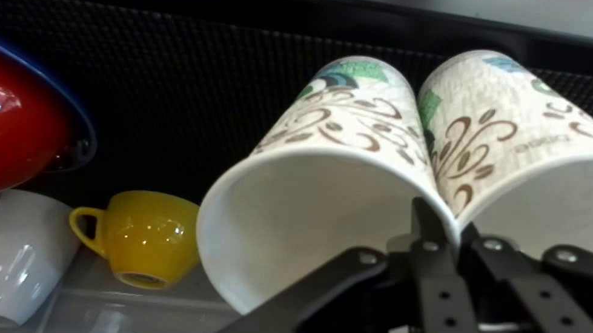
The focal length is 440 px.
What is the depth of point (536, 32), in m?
0.218
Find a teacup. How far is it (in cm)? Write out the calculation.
Pixel: (152, 235)
Edges: (133, 191), (135, 287)
Size in pixels = √((135 − 133)² + (287 − 191)²) = 96 px
Real size ≈ 8.6 cm
Depth = focal length × real size ÷ size in pixels = 440 × 8.6 ÷ 96 = 39.4 cm
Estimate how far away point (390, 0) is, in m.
0.212
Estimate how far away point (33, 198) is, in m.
0.386
